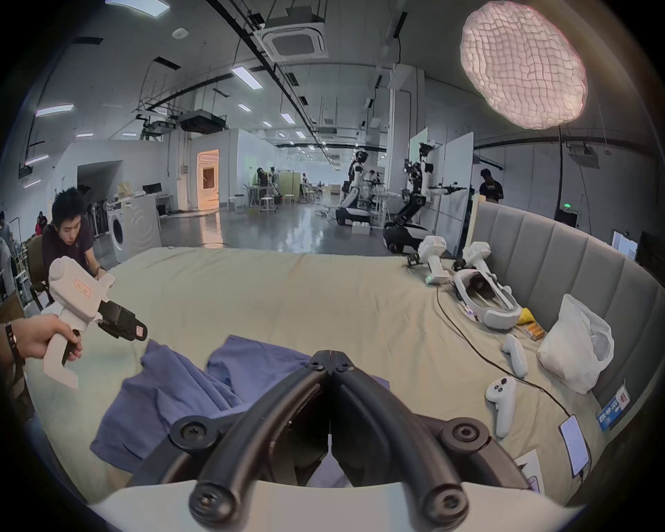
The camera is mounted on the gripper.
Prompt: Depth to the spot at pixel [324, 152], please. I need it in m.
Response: 6.067 metres

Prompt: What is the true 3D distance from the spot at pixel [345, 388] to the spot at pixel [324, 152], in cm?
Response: 719.6 centimetres

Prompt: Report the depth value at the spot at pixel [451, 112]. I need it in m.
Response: 4.401 metres

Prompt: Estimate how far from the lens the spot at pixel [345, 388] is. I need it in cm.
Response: 7.8 centimetres

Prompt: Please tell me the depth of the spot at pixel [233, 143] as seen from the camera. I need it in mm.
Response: 5341 millimetres

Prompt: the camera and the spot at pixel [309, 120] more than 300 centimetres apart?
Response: yep

